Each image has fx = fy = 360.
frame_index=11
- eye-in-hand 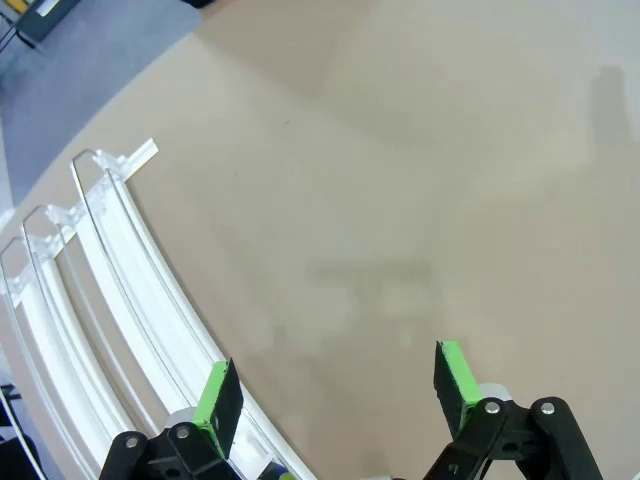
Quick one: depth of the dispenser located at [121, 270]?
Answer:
10.6 inches
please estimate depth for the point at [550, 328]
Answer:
8.6 inches
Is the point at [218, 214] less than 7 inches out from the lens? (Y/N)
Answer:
N
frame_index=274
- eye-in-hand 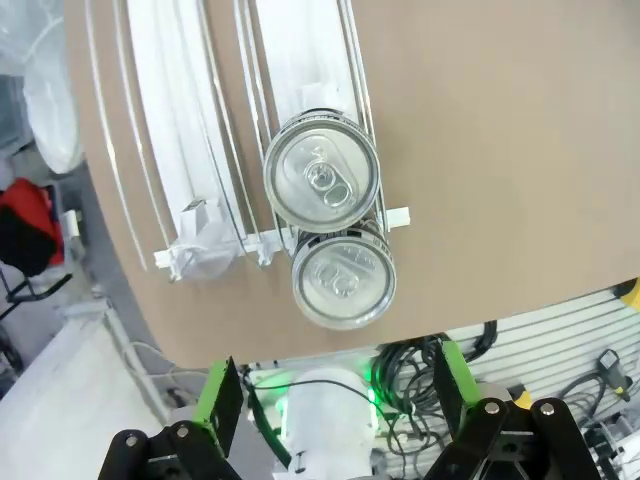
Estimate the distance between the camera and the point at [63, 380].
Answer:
43.7 inches
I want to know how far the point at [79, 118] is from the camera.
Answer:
11.3 inches
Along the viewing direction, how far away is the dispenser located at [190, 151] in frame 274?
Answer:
11.6 inches
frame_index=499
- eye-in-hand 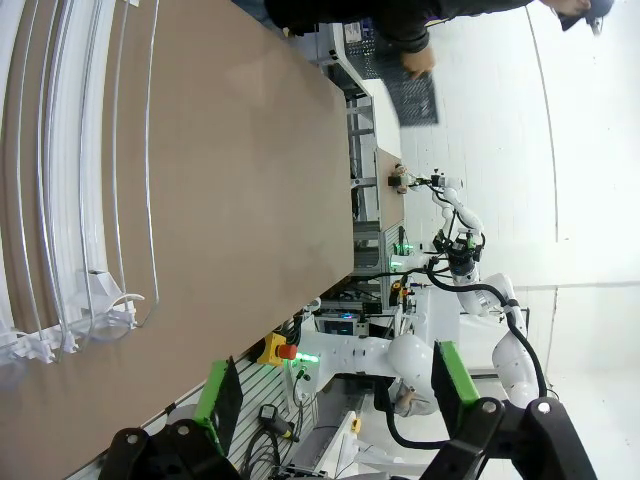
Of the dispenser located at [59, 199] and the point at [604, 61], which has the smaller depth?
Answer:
the dispenser located at [59, 199]
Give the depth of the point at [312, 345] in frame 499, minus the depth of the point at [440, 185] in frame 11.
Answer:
30.6 inches
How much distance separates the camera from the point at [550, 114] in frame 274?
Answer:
11.2 inches
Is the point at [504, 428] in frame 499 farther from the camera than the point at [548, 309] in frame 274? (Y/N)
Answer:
N
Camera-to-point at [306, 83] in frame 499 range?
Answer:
32.4 inches
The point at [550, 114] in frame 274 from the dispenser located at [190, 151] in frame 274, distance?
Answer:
13.3 inches
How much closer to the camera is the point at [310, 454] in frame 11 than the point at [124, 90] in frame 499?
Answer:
4.0 inches
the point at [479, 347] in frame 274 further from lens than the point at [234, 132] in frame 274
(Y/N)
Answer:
Y
